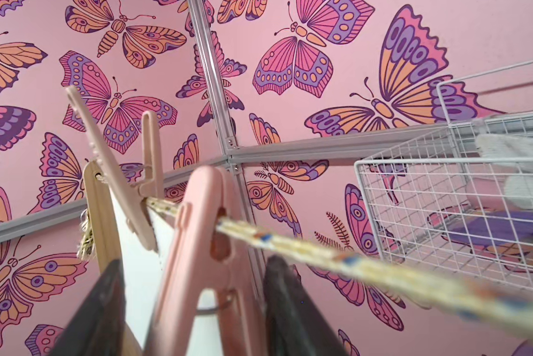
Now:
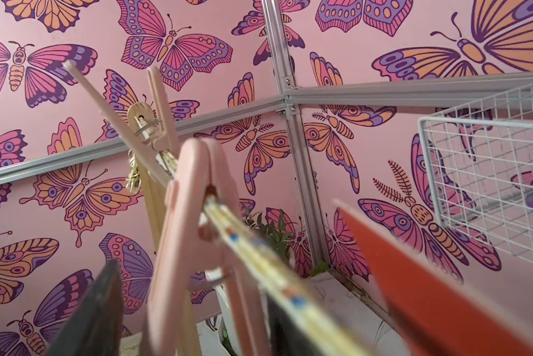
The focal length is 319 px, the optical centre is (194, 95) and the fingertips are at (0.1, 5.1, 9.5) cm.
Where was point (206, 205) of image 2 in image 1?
[219, 224]
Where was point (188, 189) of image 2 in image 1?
[203, 207]
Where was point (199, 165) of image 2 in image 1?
[213, 186]
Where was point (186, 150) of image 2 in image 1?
[198, 173]
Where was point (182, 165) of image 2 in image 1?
[194, 186]
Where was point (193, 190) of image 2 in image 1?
[207, 208]
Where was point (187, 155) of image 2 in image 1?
[200, 177]
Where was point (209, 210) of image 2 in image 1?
[224, 228]
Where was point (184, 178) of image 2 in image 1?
[197, 197]
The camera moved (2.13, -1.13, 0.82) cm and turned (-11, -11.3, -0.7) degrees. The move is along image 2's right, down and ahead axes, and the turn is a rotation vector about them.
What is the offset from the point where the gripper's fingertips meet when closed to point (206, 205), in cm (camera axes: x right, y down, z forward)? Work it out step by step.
Same point in image 1: (219, 224)
Lens distortion: small
With the camera's turn undone = (219, 224) rotated by (11, 11.3, 0.7) degrees = (280, 161)
Parallax in x = 280 − 206 = 74 px
Pixels from centre = 280 − 194 = 86 px
Depth = (focal length × move right − pixels from centre × move ahead) / parallax = (319 × 2.13 − 86 × 0.82) / 74 = (679.47 − 70.52) / 74 = 608.95 / 74 = 8.2 cm
Right of the camera ≈ 0.3 cm
Down from the camera ≈ 2.6 cm
Offset = (right, down, depth) − fingertips = (0.3, 2.6, 8.2) − (0.1, 5.1, 9.5) = (0.2, -2.5, -1.3) cm
Between the fingers? no
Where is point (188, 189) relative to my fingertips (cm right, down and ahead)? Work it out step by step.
Same point in image 1: (203, 207)
Lens distortion: small
With the camera's turn undone = (203, 207) rotated by (11, 11.3, 0.7) degrees = (264, 144)
Parallax in x = 264 − 188 = 76 px
Pixels from centre = 264 − 194 = 70 px
Depth = (focal length × move right − pixels from centre × move ahead) / parallax = (319 × 2.13 − 70 × 0.82) / 76 = (679.47 − 57.4) / 76 = 622.07 / 76 = 8.2 cm
Right of the camera ≈ -0.1 cm
Down from the camera ≈ 2.2 cm
Offset = (right, down, depth) − fingertips = (-0.1, 2.2, 8.2) − (0.1, 5.1, 9.5) = (-0.2, -2.9, -1.3) cm
Between the fingers? no
